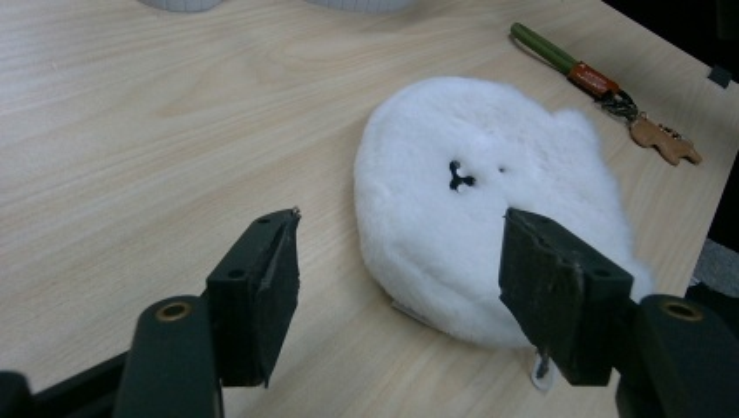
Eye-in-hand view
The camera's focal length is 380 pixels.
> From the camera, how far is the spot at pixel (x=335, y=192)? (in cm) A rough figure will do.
18 centimetres
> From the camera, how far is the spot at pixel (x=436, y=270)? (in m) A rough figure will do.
0.14 metres
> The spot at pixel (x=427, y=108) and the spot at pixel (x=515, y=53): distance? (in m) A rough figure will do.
0.17 metres
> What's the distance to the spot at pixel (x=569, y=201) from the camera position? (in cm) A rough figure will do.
18 centimetres
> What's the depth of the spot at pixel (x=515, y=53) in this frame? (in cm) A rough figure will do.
32 centimetres
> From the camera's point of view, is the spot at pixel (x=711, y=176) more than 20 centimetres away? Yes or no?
yes
